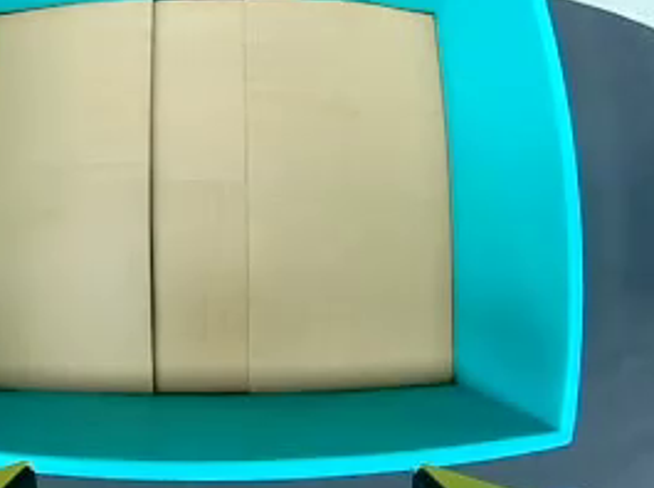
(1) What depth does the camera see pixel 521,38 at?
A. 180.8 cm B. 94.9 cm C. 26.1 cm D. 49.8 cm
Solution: C.
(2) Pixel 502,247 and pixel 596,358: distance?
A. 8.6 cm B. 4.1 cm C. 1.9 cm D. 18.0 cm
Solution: D.
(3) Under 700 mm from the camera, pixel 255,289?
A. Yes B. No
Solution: A.
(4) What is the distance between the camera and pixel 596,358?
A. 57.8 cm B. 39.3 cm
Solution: B.
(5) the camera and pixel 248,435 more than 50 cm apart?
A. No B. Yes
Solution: A.
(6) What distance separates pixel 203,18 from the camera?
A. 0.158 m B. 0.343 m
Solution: B.
